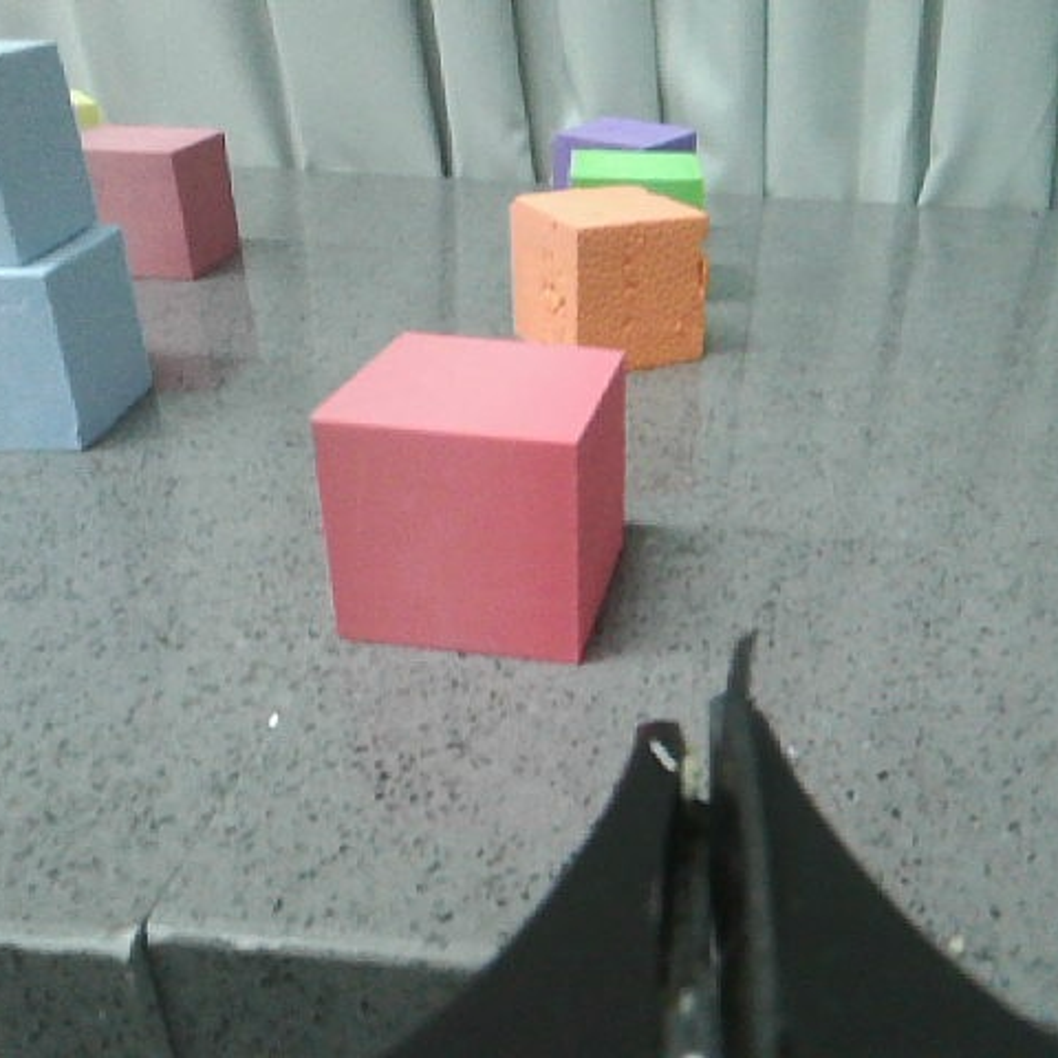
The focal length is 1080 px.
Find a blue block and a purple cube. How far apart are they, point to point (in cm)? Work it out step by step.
Blue block: at (67, 364), depth ≈ 34.6 cm
Purple cube: at (616, 133), depth ≈ 60.4 cm
Offset in the image plane ≈ 22.5 cm
Depth offset = 60.4 − 34.6 = 25.8 cm
Total distance = √(offset in the image plane² + depth offset²) = √(22.5² + 25.8²) = 34.2 cm
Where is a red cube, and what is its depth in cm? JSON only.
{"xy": [159, 177], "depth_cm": 50.6}
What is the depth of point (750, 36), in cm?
71.0
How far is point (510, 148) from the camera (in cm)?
75.2
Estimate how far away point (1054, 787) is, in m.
0.23
